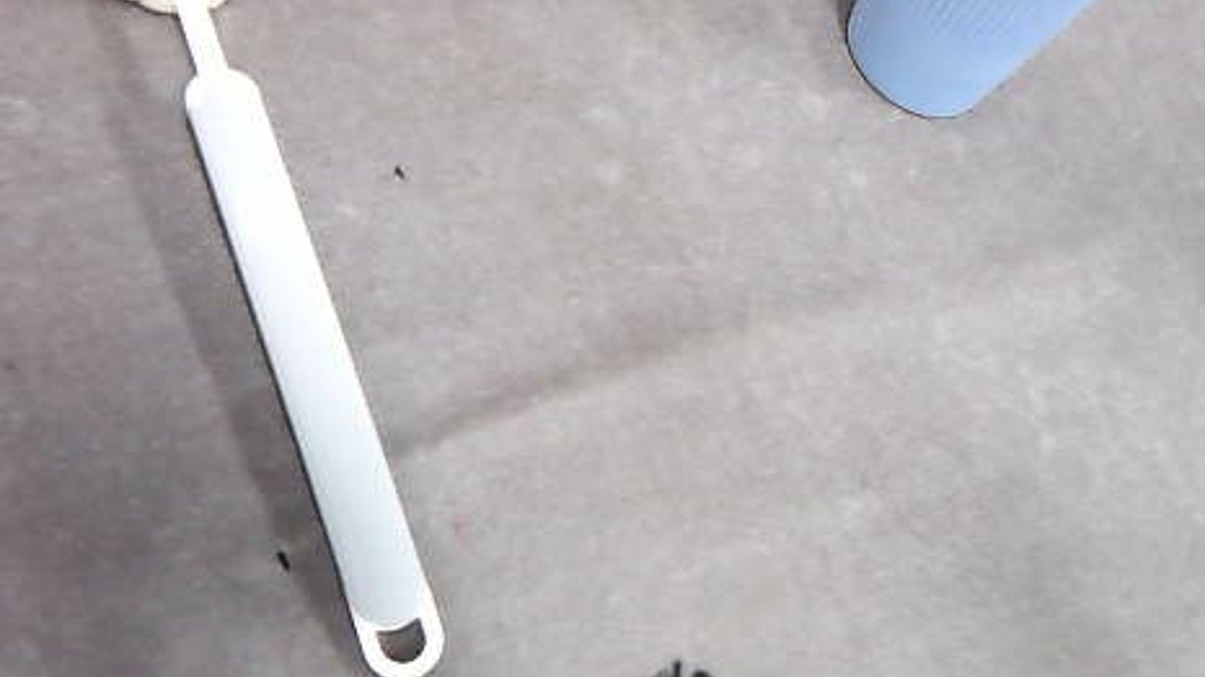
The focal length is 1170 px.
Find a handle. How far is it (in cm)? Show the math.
Pixel: (394, 613)
Edges: (278, 383), (349, 360)
Size in the image = √((349 - 278)² + (383 - 360)²) = 75 px
Physical size ≈ 1.8 cm
Distance from the camera = focal length × physical size / size in the image = 1170 × 1.8 / 75 = 28.1 cm
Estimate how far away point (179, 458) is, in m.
0.287
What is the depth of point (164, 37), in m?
0.332
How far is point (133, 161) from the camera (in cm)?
31.4
